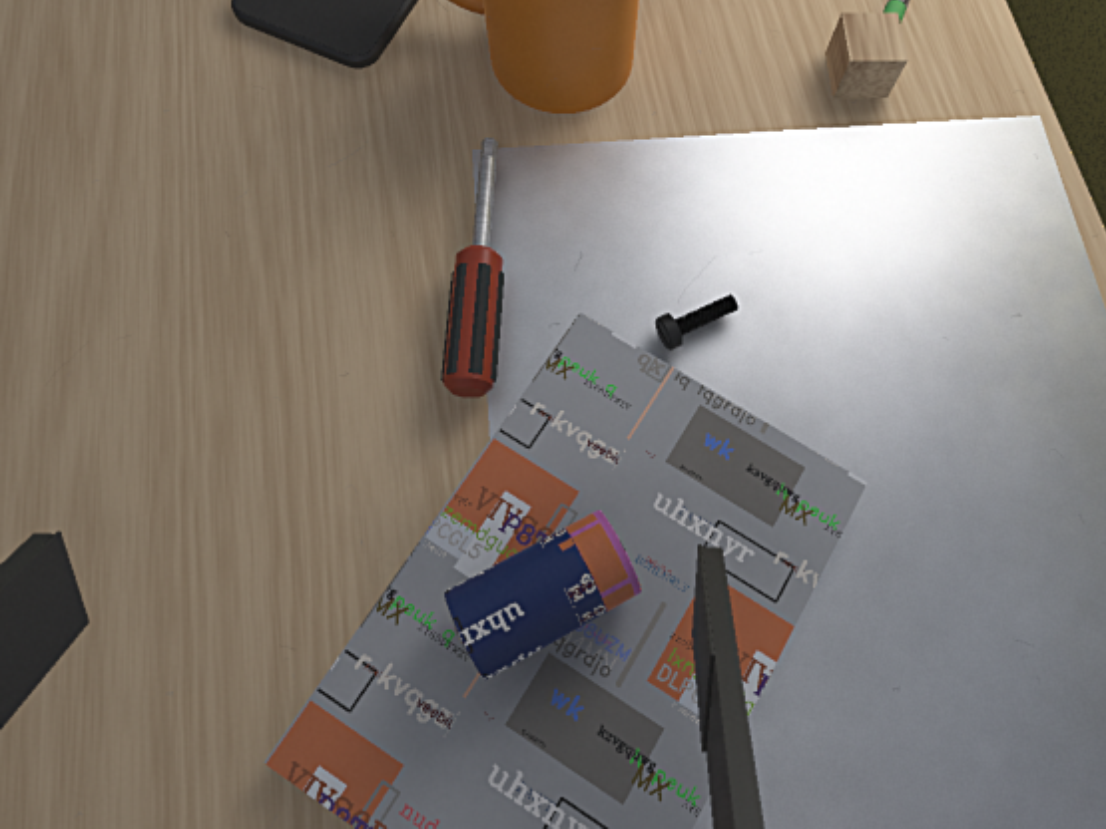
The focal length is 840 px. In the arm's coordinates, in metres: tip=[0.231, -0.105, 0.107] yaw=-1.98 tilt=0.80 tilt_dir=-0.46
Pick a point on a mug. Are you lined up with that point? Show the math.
Mug: at (539, 20)
Spot straight below the gripper: (483, 629)
Offset right in the picture ≈ 0.005 m
Offset up in the picture ≈ 0.237 m
Picture right, in the arm's axes = (cos(yaw), sin(yaw)) = (cos(-1.98), sin(-1.98)) = (-0.398, -0.917)
Picture up, in the arm's axes = (-sin(yaw), cos(yaw)) = (0.917, -0.398)
Move = offset right × picture right + offset up × picture up = 0.005 × (-0.398, -0.917) + 0.237 × (0.917, -0.398) = (0.215, -0.099) m
Target = tip + move = (0.231, -0.105) + (0.215, -0.099) = (0.446, -0.204) m
Length of the move = √(0.215² + (-0.099)²) = 0.237 m
Lined up (within 0.02 m)? 0.237 ≥ 0.02, so no
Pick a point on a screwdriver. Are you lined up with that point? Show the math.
Screwdriver: at (475, 297)
Spot straight below the gripper: (483, 629)
Offset right in the picture ≈ -0.015 m
Offset up in the picture ≈ 0.128 m
Picture right, in the arm's axes = (cos(yaw), sin(yaw)) = (cos(-1.98), sin(-1.98)) = (-0.398, -0.917)
Picture up, in the arm's axes = (-sin(yaw), cos(yaw)) = (0.917, -0.398)
Move = offset right × picture right + offset up × picture up = -0.015 × (-0.398, -0.917) + 0.128 × (0.917, -0.398) = (0.123, -0.037) m
Target = tip + move = (0.231, -0.105) + (0.123, -0.037) = (0.354, -0.142) m
Length of the move = √(0.123² + (-0.037)²) = 0.128 m
Lined up (within 0.02 m)? 0.128 ≥ 0.02, so no
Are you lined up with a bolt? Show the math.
Bolt: at (692, 321)
Spot straight below the gripper: (483, 629)
Offset right in the picture ≈ 0.075 m
Offset up in the picture ≈ 0.126 m
Picture right, in the arm's axes = (cos(yaw), sin(yaw)) = (cos(-1.98), sin(-1.98)) = (-0.398, -0.917)
Picture up, in the arm's axes = (-sin(yaw), cos(yaw)) = (0.917, -0.398)
Move = offset right × picture right + offset up × picture up = 0.075 × (-0.398, -0.917) + 0.126 × (0.917, -0.398) = (0.086, -0.119) m
Target = tip + move = (0.231, -0.105) + (0.086, -0.119) = (0.317, -0.224) m
Length of the move = √(0.086² + (-0.119)²) = 0.147 m
Lined up (within 0.02 m)? 0.147 ≥ 0.02, so no
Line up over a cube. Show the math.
Cube: at (865, 54)
Spot straight below the gripper: (483, 629)
Offset right in the picture ≈ 0.154 m
Offset up in the picture ≈ 0.259 m
Picture right, in the arm's axes = (cos(yaw), sin(yaw)) = (cos(-1.98), sin(-1.98)) = (-0.398, -0.917)
Picture up, in the arm's axes = (-sin(yaw), cos(yaw)) = (0.917, -0.398)
Move = offset right × picture right + offset up × picture up = 0.154 × (-0.398, -0.917) + 0.259 × (0.917, -0.398) = (0.176, -0.244) m
Target = tip + move = (0.231, -0.105) + (0.176, -0.244) = (0.407, -0.349) m
Length of the move = √(0.176² + (-0.244)²) = 0.301 m
Lined up to begin with (within 0.02 m)? 0.301 ≥ 0.02, so no
